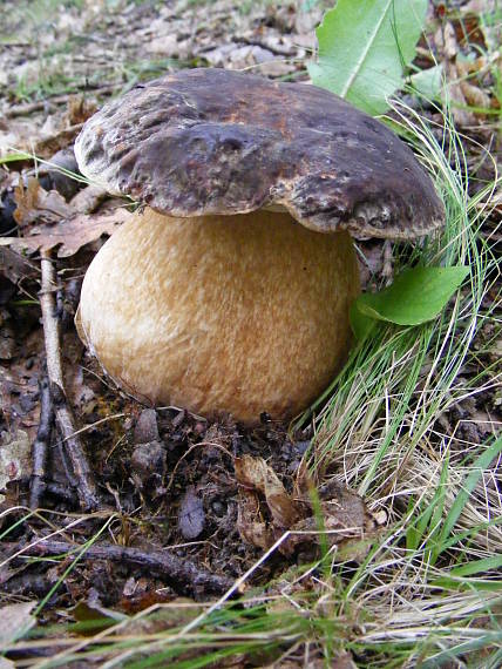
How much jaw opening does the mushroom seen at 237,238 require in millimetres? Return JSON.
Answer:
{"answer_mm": 117}
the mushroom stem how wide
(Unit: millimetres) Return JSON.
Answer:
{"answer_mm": 89}
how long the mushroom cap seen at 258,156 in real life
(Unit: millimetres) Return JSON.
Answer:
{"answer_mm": 106}
